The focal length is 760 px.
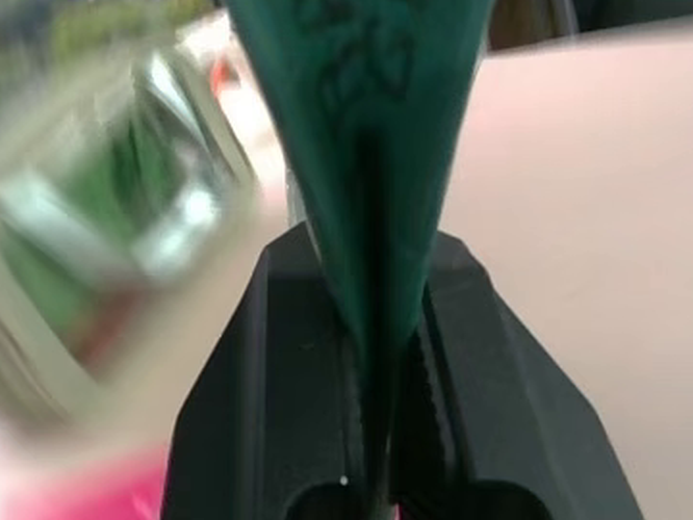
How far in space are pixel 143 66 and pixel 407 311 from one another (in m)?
0.44

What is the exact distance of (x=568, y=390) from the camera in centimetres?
6.9

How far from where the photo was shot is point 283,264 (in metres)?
0.07

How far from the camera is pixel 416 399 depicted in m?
0.07

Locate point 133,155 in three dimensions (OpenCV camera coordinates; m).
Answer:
(-0.130, -0.064, 0.453)

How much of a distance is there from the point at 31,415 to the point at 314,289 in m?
0.43

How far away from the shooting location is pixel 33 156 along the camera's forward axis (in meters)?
0.40

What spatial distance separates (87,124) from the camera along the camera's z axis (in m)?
0.42

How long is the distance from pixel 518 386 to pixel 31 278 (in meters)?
0.37

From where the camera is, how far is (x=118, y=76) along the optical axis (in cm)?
45.5

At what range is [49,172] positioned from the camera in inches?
15.48

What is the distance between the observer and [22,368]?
410 millimetres

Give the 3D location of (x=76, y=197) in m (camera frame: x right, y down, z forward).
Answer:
(-0.148, -0.034, 0.405)

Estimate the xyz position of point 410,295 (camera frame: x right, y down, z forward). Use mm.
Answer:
(6, 3, 68)

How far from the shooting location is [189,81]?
507 mm
